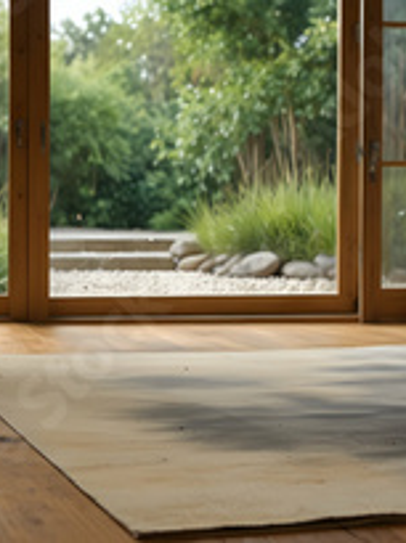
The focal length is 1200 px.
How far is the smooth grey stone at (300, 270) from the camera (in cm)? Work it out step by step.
Opposite edges: (281, 268), (324, 270)
Physical size ≈ 18.1 cm
Size in pixels = √((324 − 281)² + (270 − 268)²) = 43 px
Depth = focal length × physical size / size in pixels = 1200 × 18.1 / 43 = 505.1 cm
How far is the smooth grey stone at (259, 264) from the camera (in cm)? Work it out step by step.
Opposite edges: (231, 268), (279, 268)
Physical size ≈ 20.6 cm
Size in pixels = 279 − 231 = 48 px
Depth = focal length × physical size / size in pixels = 1200 × 20.6 / 48 = 515.0 cm
